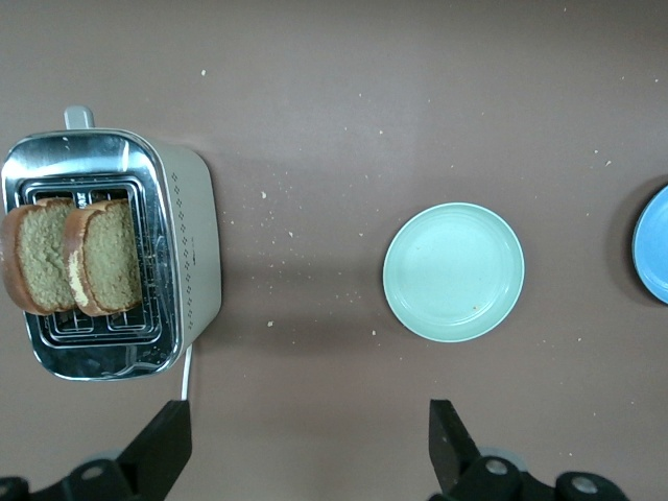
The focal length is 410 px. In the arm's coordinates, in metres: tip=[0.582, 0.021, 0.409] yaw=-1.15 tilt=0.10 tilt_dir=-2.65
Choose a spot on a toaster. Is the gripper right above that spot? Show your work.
Toaster: at (87, 164)
Going straight down, the gripper lands at: (328, 244)
Gap right in the image ≈ -0.216 m
Gap up in the image ≈ 0.110 m
Image right, in the arm's axes = (cos(yaw), sin(yaw)) = (cos(-1.15), sin(-1.15)) = (0.408, -0.913)
Image up, in the arm's axes = (-sin(yaw), cos(yaw)) = (0.913, 0.408)
Move = gap right × image right + gap up × image up = -0.216 × (0.408, -0.913) + 0.110 × (0.913, 0.408) = (0.012, 0.242) m
Goal = tip + move = (0.582, 0.021) + (0.012, 0.242) = (0.594, 0.263) m
Length of the move = √(0.012² + 0.242²) = 0.242 m
Lined up (within 0.02 m)? 0.242 ≥ 0.02, so no
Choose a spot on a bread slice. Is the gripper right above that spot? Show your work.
Bread slice: at (33, 265)
Going straight down, the gripper lands at: (328, 244)
Gap right in the image ≈ -0.254 m
Gap up in the image ≈ 0.023 m, ignoring height (the point only appears below the landing spot because of the viewpoint)
Image right, in the arm's axes = (cos(yaw), sin(yaw)) = (cos(-1.15), sin(-1.15)) = (0.408, -0.913)
Image up, in the arm's axes = (-sin(yaw), cos(yaw)) = (0.913, 0.408)
Move = gap right × image right + gap up × image up = -0.254 × (0.408, -0.913) + 0.023 × (0.913, 0.408) = (-0.083, 0.241) m
Goal = tip + move = (0.582, 0.021) + (-0.083, 0.241) = (0.499, 0.262) m
Length of the move = √((-0.083)² + 0.241²) = 0.255 m
Lined up (within 0.02 m)? 0.255 ≥ 0.02, so no
